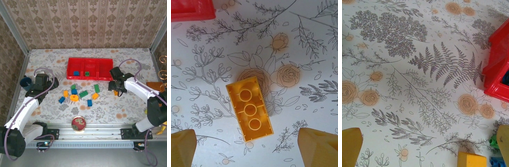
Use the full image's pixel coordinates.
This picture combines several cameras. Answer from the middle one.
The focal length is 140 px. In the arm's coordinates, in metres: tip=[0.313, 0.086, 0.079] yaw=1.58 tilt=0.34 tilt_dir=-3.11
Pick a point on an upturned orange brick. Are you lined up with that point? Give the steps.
Upturned orange brick: pixel (248, 109)
Going straight down, the gripper lands at: (247, 114)
Offset right in the image ≈ 0.002 m
Offset up in the image ≈ 0.004 m
Image right, in the arm's axes = (cos(yaw), sin(yaw)) = (cos(1.58), sin(1.58)) = (-0.009, 1.000)
Image up, in the arm's axes = (-sin(yaw), cos(yaw)) = (-1.000, -0.009)
Move = offset right · image right + offset up · image up = 0.002 · (-0.009, 1.000) + 0.004 · (-1.000, -0.009) = (-0.004, 0.002) m
Target = tip + move = (0.313, 0.086) + (-0.004, 0.002) = (0.309, 0.088) m
Distance to move = √((-0.004)² + 0.002²) = 0.004 m
Lined up (within 0.02 m)? 0.004 < 0.02, so yes
